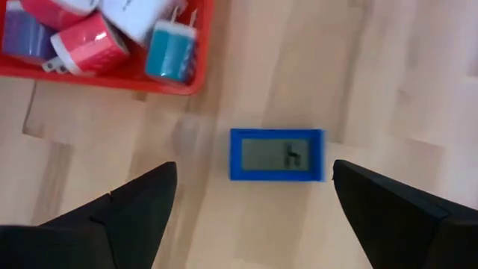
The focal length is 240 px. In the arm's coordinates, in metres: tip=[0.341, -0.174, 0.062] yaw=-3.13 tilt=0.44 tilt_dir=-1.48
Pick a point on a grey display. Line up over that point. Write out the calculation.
Grey display: pixel (276, 154)
Where the gripper would land: (256, 166)
Error right in the picture ≈ 0.014 m
Error up in the picture ≈ 0.008 m
Picture right, in the arm's axes = (cos(yaw), sin(yaw)) = (cos(-3.13), sin(-3.13)) = (-1.000, -0.012)
Picture up, in the arm's axes = (-sin(yaw), cos(yaw)) = (0.012, -1.000)
Move = error right * picture right + error up * picture up = 0.014 * (-1.000, -0.012) + 0.008 * (0.012, -1.000) = (-0.014, -0.008) m
Target = tip + move = (0.341, -0.174) + (-0.014, -0.008) = (0.327, -0.182) m
Distance to move = sqrt((-0.014)^2 + (-0.008)^2) = 0.016 m
Already lined up (within 0.02 m)? 0.016 < 0.02, so yes
